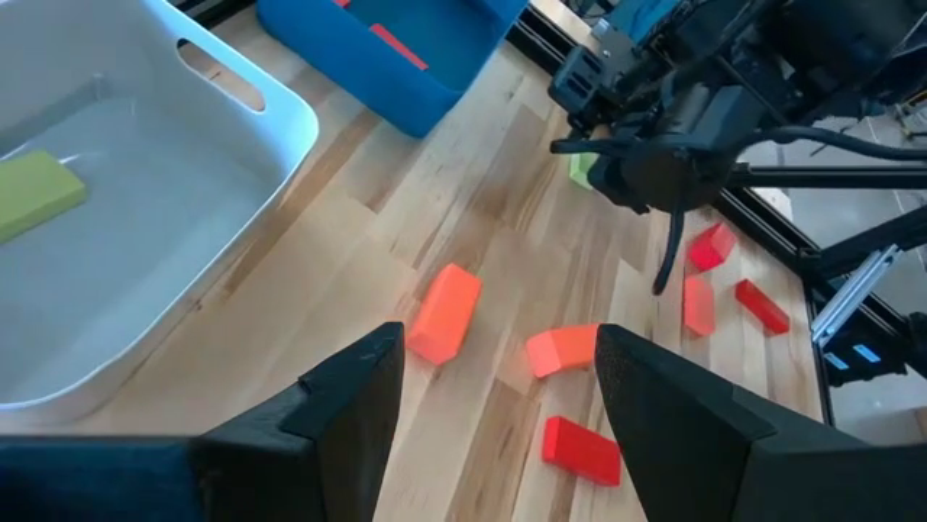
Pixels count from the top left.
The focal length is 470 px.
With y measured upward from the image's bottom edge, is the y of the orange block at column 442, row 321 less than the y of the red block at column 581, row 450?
No.

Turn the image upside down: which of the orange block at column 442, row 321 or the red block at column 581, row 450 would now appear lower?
The orange block.

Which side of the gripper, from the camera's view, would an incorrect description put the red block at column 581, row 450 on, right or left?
Left.

